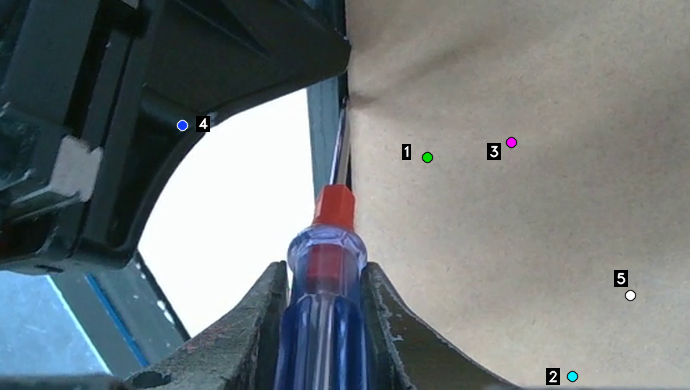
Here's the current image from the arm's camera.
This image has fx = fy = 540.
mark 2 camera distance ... 20.1 centimeters.
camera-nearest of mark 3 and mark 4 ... Mark 4.
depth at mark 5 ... 17.7 centimeters.
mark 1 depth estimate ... 20.2 centimeters.
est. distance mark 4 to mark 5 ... 15.0 centimeters.
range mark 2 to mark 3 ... 9.3 centimeters.
